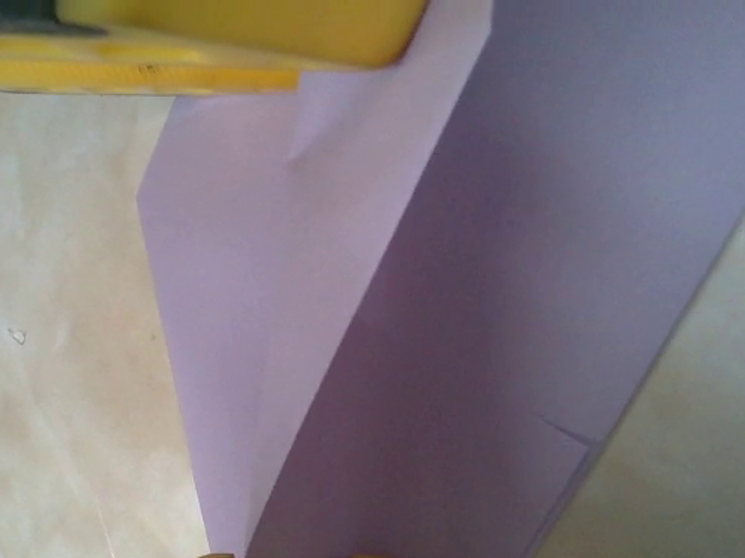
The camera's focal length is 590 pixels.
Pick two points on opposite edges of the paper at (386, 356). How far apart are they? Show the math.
True span: about 8.6 cm
Opposite edges: (180, 400), (692, 293)
Span in the image = sqrt((692 - 180)^2 + (400 - 293)^2) = 523 px
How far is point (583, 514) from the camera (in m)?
0.079
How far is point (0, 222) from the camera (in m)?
0.152
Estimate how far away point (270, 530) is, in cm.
8.8
